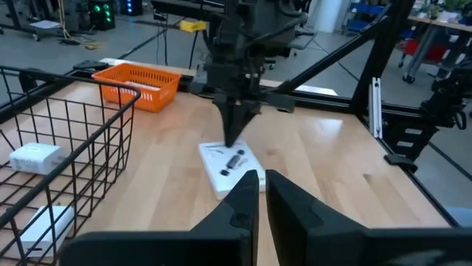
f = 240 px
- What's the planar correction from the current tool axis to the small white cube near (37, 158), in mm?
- 266 millimetres left, 75 millimetres down
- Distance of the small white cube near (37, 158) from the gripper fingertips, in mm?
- 328 millimetres
